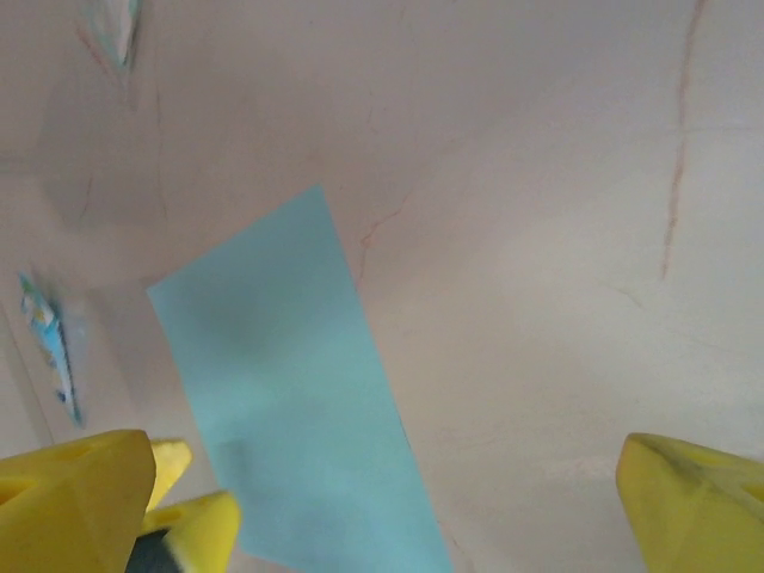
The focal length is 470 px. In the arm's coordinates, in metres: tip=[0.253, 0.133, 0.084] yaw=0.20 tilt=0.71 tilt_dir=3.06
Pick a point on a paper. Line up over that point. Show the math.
Paper: pixel (264, 322)
Spot straight below the gripper: (533, 343)
Offset right in the image ≈ -0.141 m
Offset up in the image ≈ -0.027 m (measured in the arm's xy plane; from this camera angle, the point appears above the landing spot)
Image right, in the arm's axes = (cos(yaw), sin(yaw)) = (cos(0.20), sin(0.20)) = (0.980, 0.199)
Image up, in the arm's axes = (-sin(yaw), cos(yaw)) = (-0.199, 0.980)
Move = offset right × image right + offset up × image up = -0.141 × (0.980, 0.199) + (-0.027) × (-0.199, 0.980) = (-0.133, -0.055) m
Target = tip + move = (0.253, 0.133) + (-0.133, -0.055) = (0.120, 0.078) m
Length of the move = √((-0.133)² + (-0.055)²) = 0.144 m
Lined up to begin with (within 0.02 m)? 0.144 ≥ 0.02, so no
